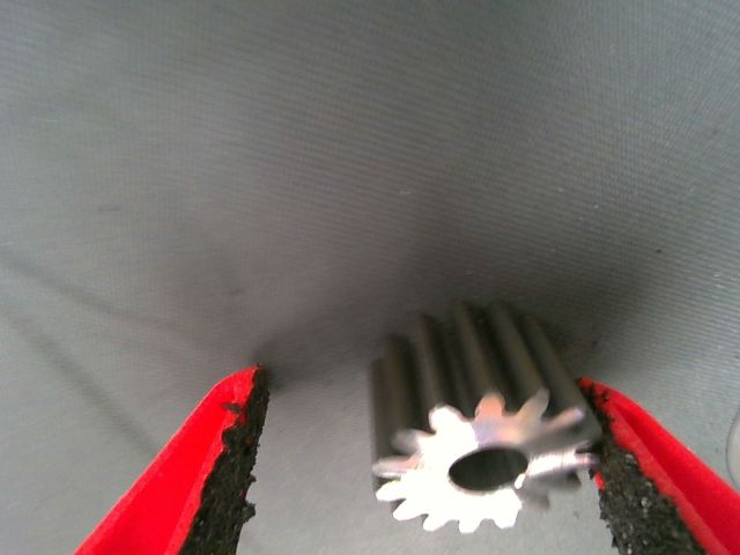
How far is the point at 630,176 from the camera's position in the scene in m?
0.081

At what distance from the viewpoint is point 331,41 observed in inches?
2.61

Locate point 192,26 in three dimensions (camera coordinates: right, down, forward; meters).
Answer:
(-0.026, -0.037, 0.064)

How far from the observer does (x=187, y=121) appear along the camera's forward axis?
7.0 cm

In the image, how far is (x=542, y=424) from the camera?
2.92 inches

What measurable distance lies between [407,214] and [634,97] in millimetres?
42

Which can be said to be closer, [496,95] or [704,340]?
[496,95]

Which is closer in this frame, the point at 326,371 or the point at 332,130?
the point at 332,130

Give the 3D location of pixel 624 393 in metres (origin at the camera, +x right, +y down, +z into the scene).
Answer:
(0.063, 0.028, 0.114)

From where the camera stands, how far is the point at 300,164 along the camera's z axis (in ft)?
0.246

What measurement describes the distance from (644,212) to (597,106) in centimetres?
2.4

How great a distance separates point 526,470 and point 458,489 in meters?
0.013

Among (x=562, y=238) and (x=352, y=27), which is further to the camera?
(x=562, y=238)

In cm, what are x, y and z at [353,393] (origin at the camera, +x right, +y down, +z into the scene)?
(-0.6, 2.6, 10.6)

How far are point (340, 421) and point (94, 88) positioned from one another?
0.085m

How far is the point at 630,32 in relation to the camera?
0.224 feet

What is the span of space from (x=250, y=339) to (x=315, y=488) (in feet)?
0.193

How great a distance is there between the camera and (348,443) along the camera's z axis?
0.118 metres

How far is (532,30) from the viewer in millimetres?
67

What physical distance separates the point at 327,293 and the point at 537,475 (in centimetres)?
5.1

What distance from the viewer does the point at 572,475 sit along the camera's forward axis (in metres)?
0.081
